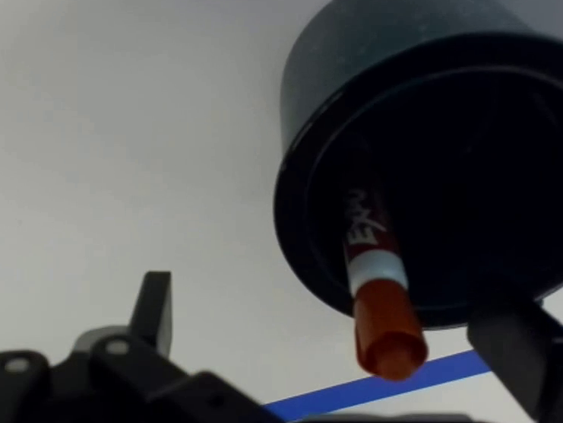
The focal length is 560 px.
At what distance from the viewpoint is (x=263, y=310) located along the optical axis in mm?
320

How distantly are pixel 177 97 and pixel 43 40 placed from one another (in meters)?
0.06

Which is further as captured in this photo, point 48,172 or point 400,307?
point 48,172

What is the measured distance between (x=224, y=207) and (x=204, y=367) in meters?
0.12

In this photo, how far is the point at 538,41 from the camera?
5.76 inches

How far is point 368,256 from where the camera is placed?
174 mm

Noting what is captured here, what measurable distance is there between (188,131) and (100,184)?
0.05 meters

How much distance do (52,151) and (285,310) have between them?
15.4 cm

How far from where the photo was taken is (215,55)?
23.5 cm

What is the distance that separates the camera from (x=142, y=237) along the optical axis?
288mm

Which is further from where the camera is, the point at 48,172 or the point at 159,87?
the point at 48,172

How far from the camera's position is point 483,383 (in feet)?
1.18

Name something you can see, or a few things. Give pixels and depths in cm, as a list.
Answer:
- red marker (381, 317): 15.4 cm

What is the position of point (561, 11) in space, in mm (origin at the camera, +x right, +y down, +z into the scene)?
(107, -77, 233)

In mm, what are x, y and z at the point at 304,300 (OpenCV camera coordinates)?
(12, 50, 317)

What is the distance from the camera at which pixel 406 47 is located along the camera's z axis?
14.9cm

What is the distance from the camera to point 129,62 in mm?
235

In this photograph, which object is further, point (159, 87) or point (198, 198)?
point (198, 198)
